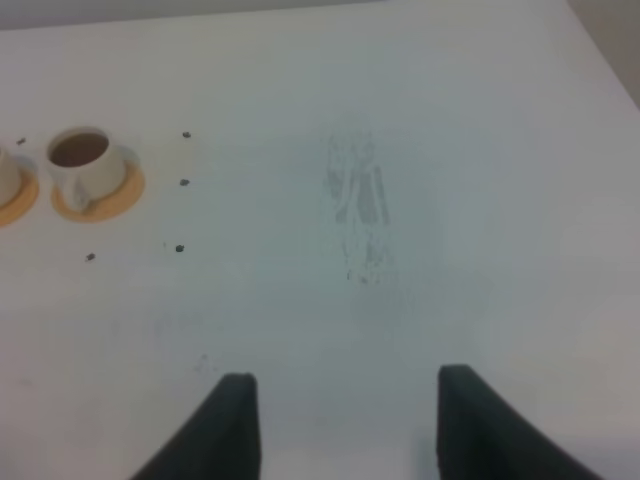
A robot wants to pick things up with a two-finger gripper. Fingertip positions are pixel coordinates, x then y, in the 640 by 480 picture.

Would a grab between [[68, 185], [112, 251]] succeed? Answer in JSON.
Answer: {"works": false, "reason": "finger_hits_object"}

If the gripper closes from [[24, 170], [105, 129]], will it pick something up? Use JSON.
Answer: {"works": false, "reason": "misses"}

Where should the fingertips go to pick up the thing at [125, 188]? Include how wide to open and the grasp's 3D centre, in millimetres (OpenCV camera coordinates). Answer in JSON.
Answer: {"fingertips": [[43, 193], [137, 159]], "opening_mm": 77, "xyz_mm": [-182, -55, 489]}

